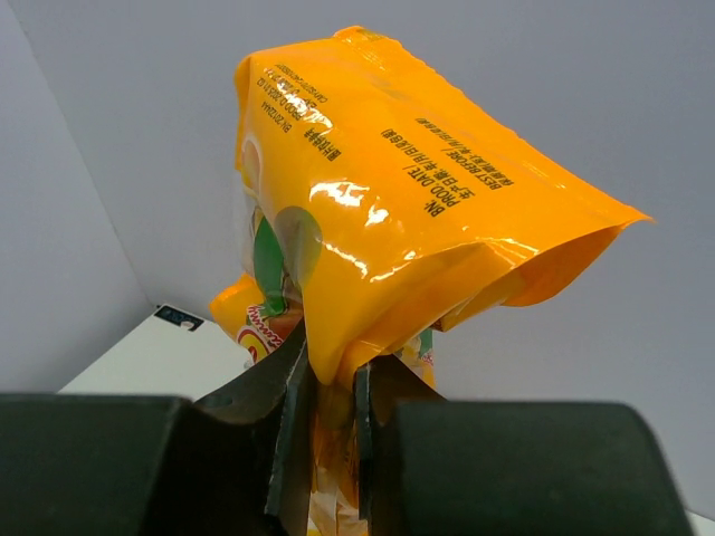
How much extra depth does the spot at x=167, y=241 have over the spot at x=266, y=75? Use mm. Around 632 mm
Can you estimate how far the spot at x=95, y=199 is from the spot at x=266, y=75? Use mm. Around 758 mm
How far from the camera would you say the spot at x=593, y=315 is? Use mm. Around 472 mm
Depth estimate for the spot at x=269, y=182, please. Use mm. Around 126 mm
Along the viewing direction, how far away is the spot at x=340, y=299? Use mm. Around 95 mm
